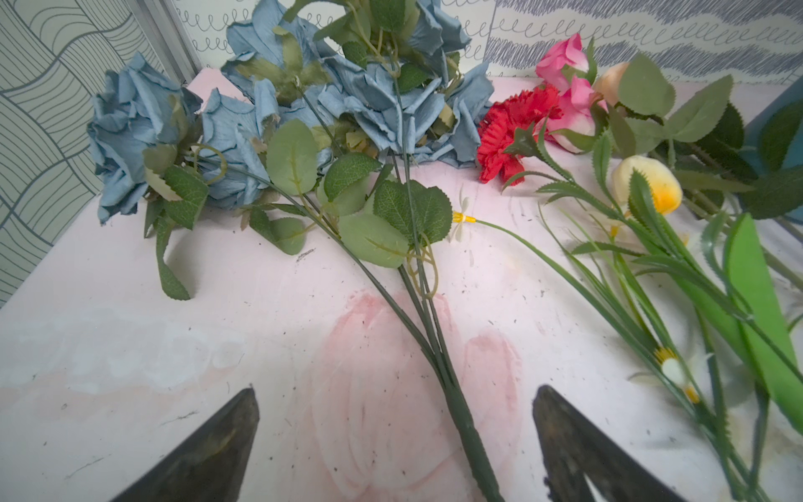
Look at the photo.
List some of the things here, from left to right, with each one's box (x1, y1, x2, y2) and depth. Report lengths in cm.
1. blue artificial flower bouquet: [88, 0, 502, 501], 22.2 cm
2. yellow white artificial flower: [449, 186, 476, 242], 20.2 cm
3. red carnation flower: [477, 85, 563, 183], 20.4 cm
4. pink artificial flower: [536, 33, 589, 92], 28.7 cm
5. pink artificial flower: [547, 76, 607, 153], 23.2 cm
6. yellow white artificial flower: [612, 156, 683, 215], 18.3 cm
7. yellow white artificial flower: [655, 348, 700, 404], 13.6 cm

